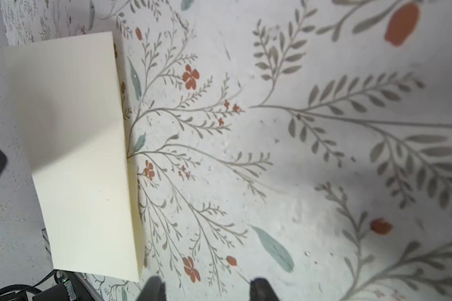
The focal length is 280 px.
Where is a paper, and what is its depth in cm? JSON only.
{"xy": [62, 73], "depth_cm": 24.1}
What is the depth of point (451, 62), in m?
0.07
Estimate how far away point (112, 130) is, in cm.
23.4
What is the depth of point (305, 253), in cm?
12.0
